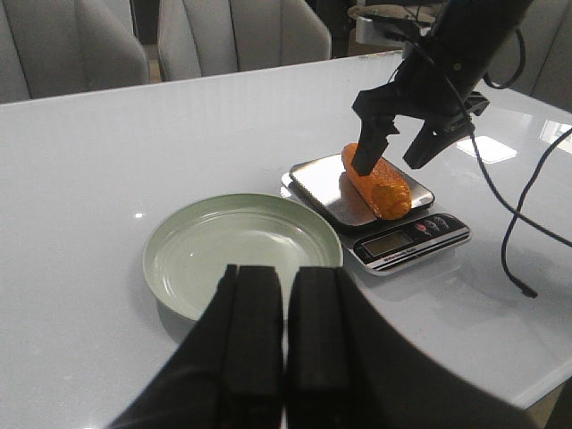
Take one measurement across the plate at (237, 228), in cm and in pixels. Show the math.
Real size ~ 19.6 cm
Opposite edges: (143, 261), (341, 249)
Size in the image = sqrt((341 - 143)**2 + (261 - 249)**2) = 198 px
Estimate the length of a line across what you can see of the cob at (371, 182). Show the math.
Real size ~ 4.6 cm
Opposite edges: (359, 192), (392, 168)
Size in the image = sqrt((392 - 359)**2 + (192 - 168)**2) = 41 px
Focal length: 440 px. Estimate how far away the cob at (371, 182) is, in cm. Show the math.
Distance = focal length * real size / size in the image = 440 * 4.6 / 41 = 49.4 cm
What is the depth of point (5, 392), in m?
0.341
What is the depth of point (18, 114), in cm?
74.9
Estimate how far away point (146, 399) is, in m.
0.067
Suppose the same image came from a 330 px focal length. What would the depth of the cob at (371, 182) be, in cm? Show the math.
Distance = focal length * real size / size in the image = 330 * 4.6 / 41 = 37.0 cm
